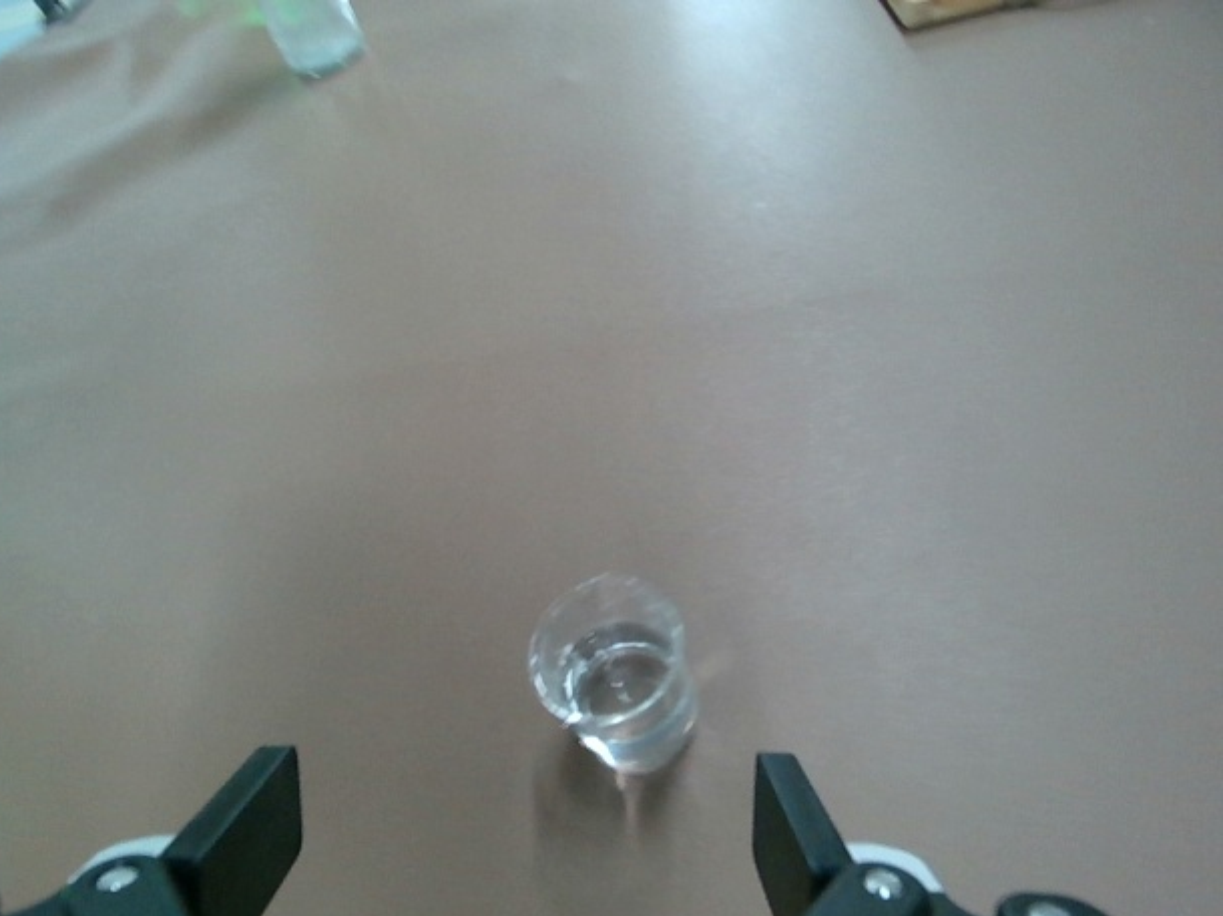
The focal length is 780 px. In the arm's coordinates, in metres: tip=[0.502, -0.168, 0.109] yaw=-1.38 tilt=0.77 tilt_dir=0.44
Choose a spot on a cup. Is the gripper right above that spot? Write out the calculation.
Cup: pixel (605, 661)
Spot straight below the gripper: (636, 865)
Error right in the picture ~ -0.006 m
Error up in the picture ~ 0.069 m
Picture right, in the arm's axes = (cos(yaw), sin(yaw)) = (cos(-1.38), sin(-1.38)) = (0.190, -0.982)
Picture up, in the arm's axes = (-sin(yaw), cos(yaw)) = (0.982, 0.190)
Move = error right * picture right + error up * picture up = -0.006 * (0.190, -0.982) + 0.069 * (0.982, 0.190) = (0.067, 0.019) m
Target = tip + move = (0.502, -0.168) + (0.067, 0.019) = (0.569, -0.149) m
Distance to move = sqrt(0.067**2 + 0.019**2) = 0.070 m
Lined up (within 0.02 m)? 0.070 >= 0.02, so no
